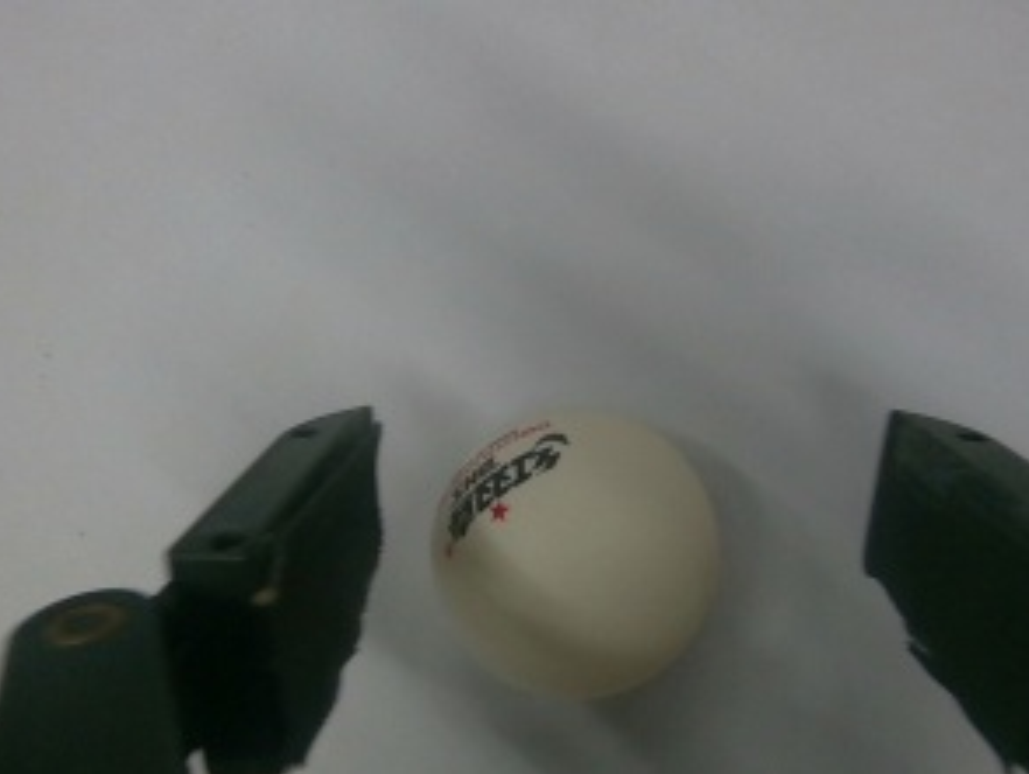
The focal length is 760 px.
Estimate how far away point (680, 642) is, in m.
0.10
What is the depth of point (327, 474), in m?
0.08
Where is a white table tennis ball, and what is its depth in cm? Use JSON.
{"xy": [572, 537], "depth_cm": 9.1}
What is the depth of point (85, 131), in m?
0.14
